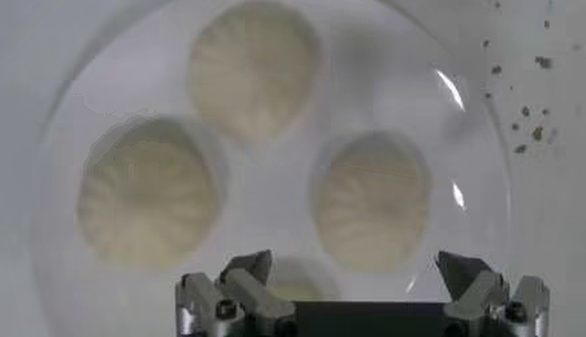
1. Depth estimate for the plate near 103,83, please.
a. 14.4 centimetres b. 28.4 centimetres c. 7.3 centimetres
b
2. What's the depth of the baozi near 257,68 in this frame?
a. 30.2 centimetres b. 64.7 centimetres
a
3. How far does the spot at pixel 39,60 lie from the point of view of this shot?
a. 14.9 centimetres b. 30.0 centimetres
b
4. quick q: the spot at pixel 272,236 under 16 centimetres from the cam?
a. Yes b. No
b
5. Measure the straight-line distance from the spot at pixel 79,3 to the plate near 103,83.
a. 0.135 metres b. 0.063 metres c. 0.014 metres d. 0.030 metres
b
